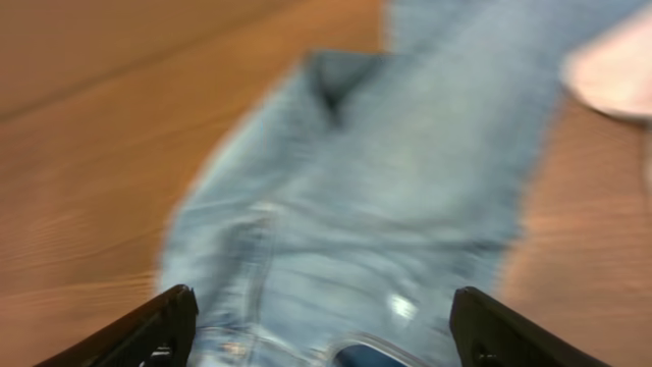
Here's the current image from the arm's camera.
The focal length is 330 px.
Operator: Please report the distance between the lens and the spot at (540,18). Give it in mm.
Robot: Roughly 349 millimetres
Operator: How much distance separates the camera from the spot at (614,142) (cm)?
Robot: Roughly 29.5 centimetres
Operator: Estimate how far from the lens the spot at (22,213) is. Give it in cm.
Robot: Roughly 59.9 centimetres
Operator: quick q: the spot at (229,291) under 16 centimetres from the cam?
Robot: No
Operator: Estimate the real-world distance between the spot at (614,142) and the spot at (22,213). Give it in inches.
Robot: Roughly 34.3 inches
